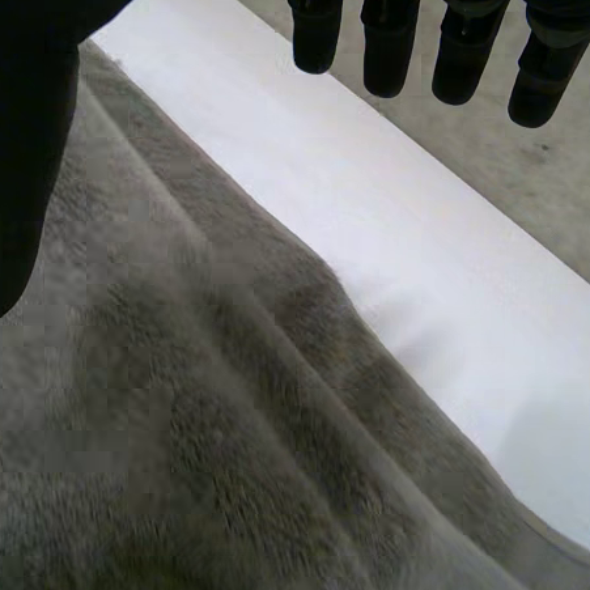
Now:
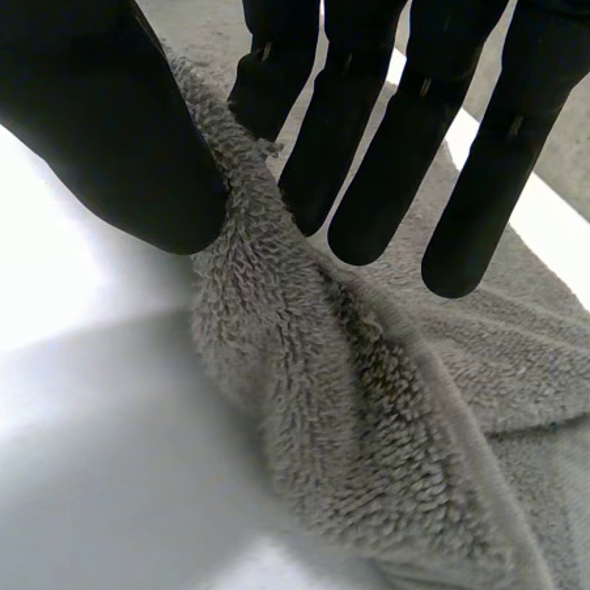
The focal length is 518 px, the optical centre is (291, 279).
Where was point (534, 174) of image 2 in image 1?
[419, 147]
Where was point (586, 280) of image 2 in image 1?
[447, 254]
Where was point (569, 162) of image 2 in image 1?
[451, 131]
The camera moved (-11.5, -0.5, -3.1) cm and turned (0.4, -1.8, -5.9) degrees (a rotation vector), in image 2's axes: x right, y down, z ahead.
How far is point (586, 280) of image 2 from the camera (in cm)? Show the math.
Match in image 1: (447, 254)
Lens distortion: small
With the camera's turn undone = (447, 254) rotated by (-0.4, 1.8, 5.9) degrees = (466, 275)
Shift in x = 466 - 586 = -120 px
Pixels from centre = 466 - 291 = 175 px
Depth = (focal length * move right - pixels from centre * move ahead) / shift = (518 * (-11.5) - 175 * (-3.1)) / (-120) = (-5957 - (-542.5)) / (-120) = -5414.5 / (-120) = 45.1 cm
